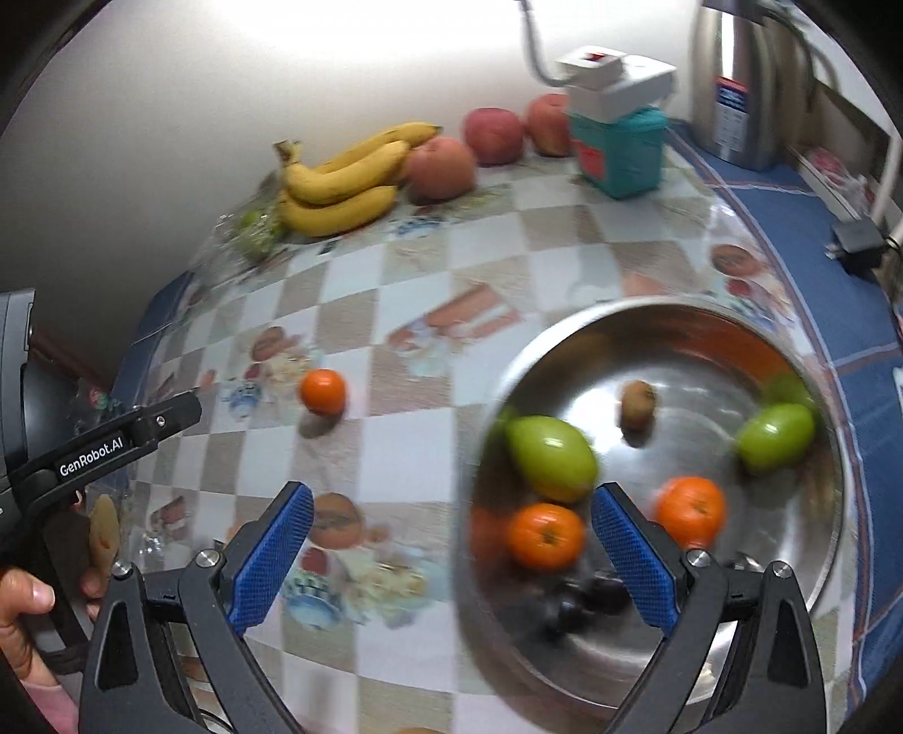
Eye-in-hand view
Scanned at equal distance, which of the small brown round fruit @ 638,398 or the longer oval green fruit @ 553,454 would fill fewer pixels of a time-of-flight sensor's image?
the small brown round fruit
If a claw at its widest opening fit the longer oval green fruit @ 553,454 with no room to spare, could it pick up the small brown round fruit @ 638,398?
yes
